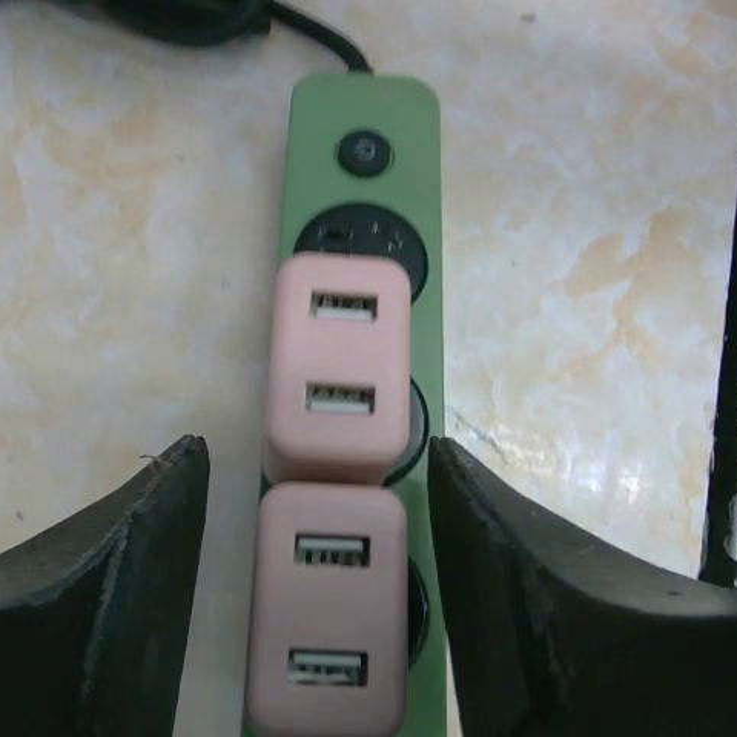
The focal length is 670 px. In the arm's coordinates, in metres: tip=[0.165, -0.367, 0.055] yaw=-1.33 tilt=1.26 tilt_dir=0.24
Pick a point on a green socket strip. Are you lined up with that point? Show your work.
Green socket strip: pixel (366, 118)
Where the gripper would land, going straight down: (316, 454)
Error right in the image ≈ 0.015 m
Error up in the image ≈ 0.106 m
Image right, in the arm's axes = (cos(yaw), sin(yaw)) = (cos(-1.33), sin(-1.33)) = (0.238, -0.971)
Image up, in the arm's axes = (-sin(yaw), cos(yaw)) = (0.971, 0.238)
Move = error right · image right + error up · image up = 0.015 · (0.238, -0.971) + 0.106 · (0.971, 0.238) = (0.106, 0.011) m
New position = tip + move = (0.165, -0.367) + (0.106, 0.011) = (0.271, -0.356) m
Length of the move = √(0.106² + 0.011²) = 0.107 m
Lined up (within 0.02 m)? 0.107 ≥ 0.02, so no
